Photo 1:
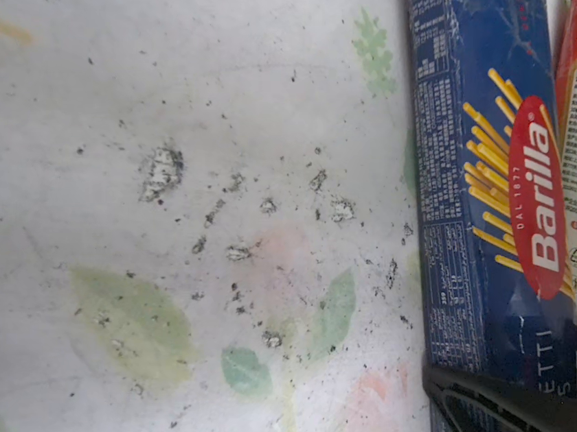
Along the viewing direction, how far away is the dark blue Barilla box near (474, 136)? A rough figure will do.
19 centimetres
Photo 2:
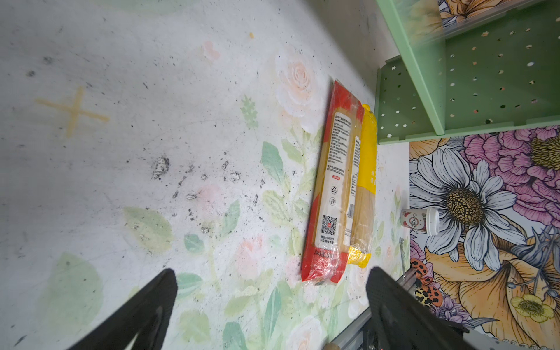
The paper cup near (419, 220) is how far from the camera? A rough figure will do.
54 centimetres
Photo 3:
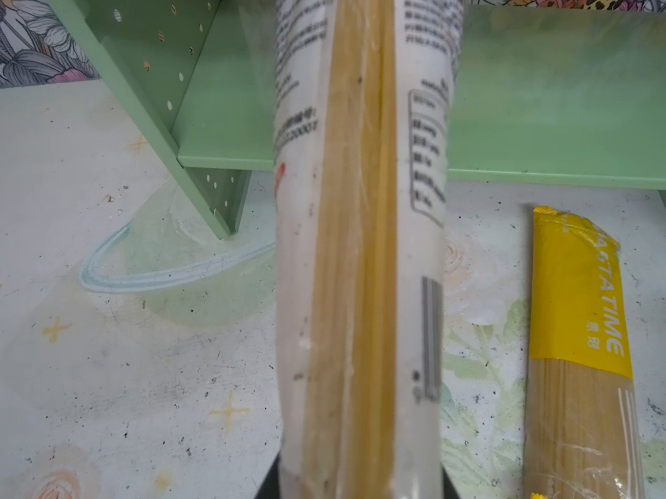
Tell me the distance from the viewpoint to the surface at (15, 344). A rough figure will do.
33 centimetres
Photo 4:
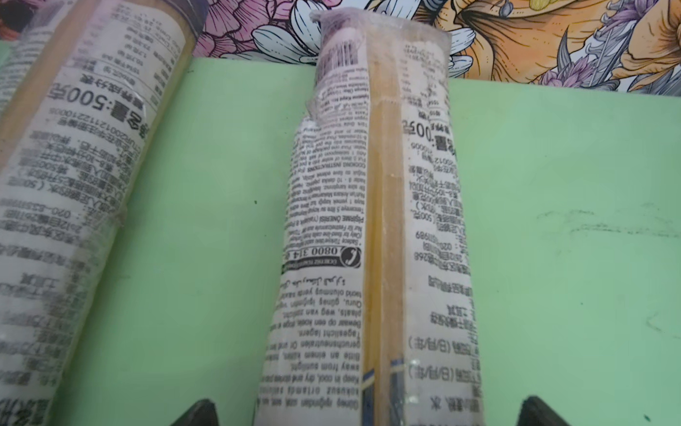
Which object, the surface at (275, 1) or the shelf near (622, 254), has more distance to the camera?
The surface at (275, 1)
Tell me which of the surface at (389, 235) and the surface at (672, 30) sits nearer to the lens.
The surface at (389, 235)
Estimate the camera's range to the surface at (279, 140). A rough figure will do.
18 centimetres
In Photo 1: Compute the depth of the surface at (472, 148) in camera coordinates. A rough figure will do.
19 centimetres
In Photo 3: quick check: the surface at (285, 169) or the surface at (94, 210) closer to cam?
The surface at (285, 169)
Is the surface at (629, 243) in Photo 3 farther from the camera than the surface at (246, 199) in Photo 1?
Yes
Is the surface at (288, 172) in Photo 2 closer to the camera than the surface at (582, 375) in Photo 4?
No
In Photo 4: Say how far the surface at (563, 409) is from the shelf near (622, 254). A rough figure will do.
8 centimetres
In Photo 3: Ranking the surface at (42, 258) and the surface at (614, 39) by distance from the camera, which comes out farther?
The surface at (42, 258)
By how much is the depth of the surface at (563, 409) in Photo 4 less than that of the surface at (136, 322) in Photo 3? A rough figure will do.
21 centimetres
